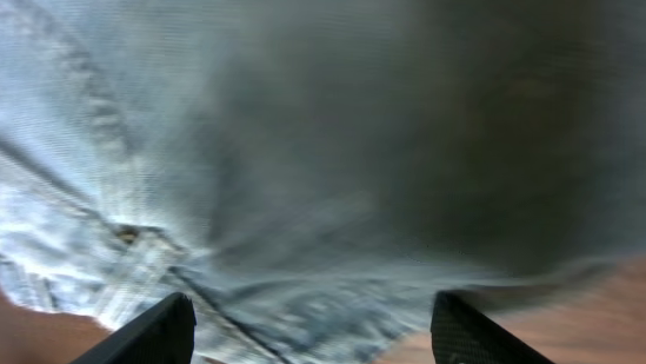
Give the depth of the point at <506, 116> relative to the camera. 7.8 cm.
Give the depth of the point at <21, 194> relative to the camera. 12.4 cm.
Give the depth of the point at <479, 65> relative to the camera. 7.5 cm.
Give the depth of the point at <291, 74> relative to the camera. 7.9 cm.
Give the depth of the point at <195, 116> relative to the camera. 8.6 cm.
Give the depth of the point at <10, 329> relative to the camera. 27.8 cm.
